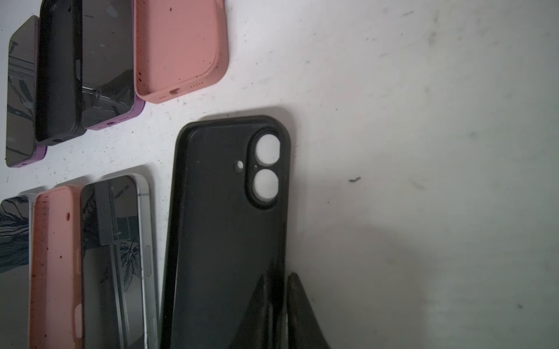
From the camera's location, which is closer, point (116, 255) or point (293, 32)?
point (293, 32)

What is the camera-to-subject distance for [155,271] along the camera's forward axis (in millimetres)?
133

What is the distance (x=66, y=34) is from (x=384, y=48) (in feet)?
0.92

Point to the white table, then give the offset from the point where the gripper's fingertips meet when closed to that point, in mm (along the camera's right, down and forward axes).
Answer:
(423,121), offset (62, -70, -12)

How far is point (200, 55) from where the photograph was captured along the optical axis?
12.9 cm

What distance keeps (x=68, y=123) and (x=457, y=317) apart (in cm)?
28.4

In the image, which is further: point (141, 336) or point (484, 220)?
point (141, 336)

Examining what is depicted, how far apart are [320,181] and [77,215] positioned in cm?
19.3

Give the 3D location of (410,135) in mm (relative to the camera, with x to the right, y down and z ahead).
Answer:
(56, -14, 84)

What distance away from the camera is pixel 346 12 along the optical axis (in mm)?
98

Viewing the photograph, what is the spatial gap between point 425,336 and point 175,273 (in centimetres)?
13.1

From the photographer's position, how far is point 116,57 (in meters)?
0.15

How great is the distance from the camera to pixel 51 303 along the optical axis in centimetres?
17.1

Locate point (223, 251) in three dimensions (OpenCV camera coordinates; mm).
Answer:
(-31, 43, 112)

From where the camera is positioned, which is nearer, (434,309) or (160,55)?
(434,309)

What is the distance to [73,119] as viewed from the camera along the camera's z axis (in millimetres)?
169

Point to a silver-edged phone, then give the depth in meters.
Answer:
(111,259), 0.138 meters

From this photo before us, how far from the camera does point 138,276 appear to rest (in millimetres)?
128

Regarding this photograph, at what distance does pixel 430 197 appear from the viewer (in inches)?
3.14

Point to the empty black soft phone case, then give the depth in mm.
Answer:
(224,229), 113 mm
